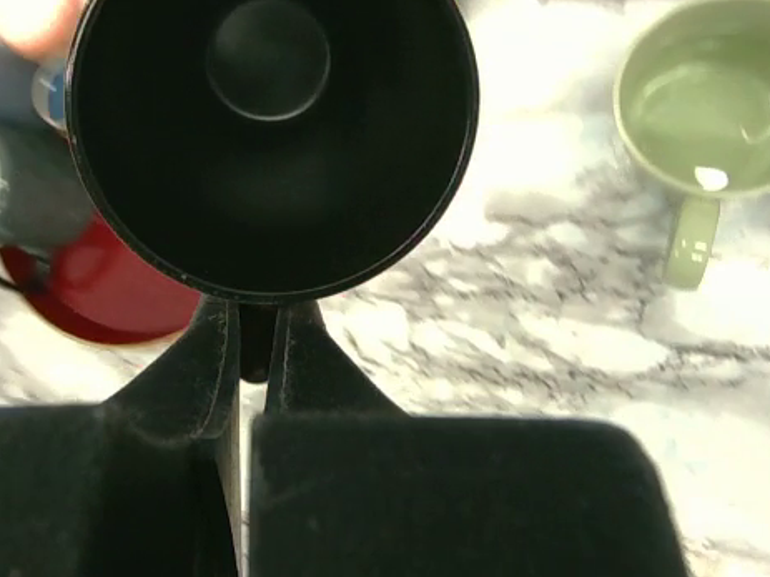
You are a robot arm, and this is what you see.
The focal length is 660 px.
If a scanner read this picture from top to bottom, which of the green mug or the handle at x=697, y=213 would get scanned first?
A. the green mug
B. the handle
A
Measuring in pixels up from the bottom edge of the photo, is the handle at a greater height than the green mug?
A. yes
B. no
B
